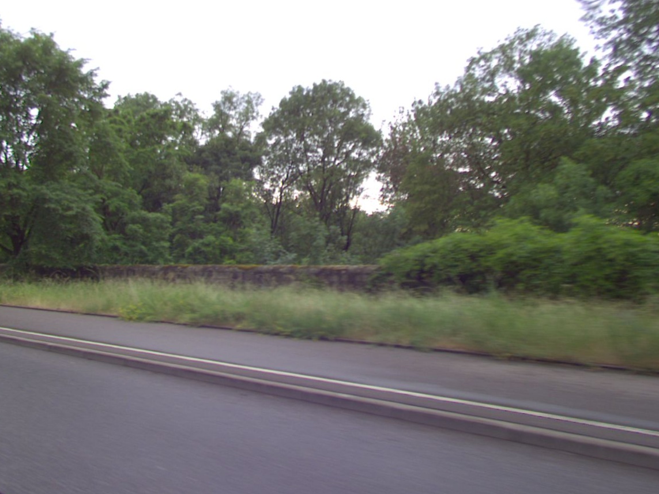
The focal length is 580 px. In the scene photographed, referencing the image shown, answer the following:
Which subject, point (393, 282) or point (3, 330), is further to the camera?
point (393, 282)

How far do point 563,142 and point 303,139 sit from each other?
22.8 metres

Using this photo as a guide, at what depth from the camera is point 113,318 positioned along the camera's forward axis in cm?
1222

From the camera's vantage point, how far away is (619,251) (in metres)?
11.2

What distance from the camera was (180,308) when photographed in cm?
1170

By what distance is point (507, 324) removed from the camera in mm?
8070

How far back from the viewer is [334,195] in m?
51.2

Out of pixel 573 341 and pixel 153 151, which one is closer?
pixel 573 341

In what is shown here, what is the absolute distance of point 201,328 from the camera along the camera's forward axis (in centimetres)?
1043

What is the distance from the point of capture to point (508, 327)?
823 centimetres

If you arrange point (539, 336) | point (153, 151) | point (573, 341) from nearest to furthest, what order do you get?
point (573, 341) → point (539, 336) → point (153, 151)

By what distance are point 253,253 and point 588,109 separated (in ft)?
48.5

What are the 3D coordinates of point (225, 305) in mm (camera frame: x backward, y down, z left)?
(-12187, 1216, 2250)

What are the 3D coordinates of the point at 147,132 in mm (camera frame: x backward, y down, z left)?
(-36871, -7364, 12024)

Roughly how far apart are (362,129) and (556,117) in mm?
16938

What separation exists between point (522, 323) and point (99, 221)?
15230 mm

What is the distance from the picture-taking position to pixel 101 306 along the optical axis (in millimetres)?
13265

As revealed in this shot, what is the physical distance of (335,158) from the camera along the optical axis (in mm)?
45437

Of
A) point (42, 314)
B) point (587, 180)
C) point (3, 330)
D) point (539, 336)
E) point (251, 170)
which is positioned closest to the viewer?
point (539, 336)

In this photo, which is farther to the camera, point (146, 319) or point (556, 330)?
point (146, 319)

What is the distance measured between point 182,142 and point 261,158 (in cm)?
648

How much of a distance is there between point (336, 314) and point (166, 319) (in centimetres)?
386

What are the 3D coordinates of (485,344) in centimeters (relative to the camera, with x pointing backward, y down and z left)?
(-782, 125, -201)
